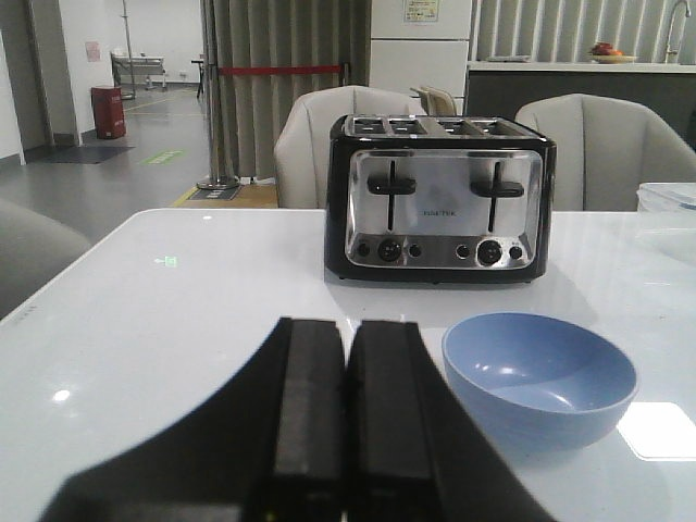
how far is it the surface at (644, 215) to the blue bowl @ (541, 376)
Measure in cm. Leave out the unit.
51.6
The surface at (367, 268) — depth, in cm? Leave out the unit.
62.3
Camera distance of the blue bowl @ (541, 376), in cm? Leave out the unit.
44.4
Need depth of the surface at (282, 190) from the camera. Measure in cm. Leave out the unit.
142.0
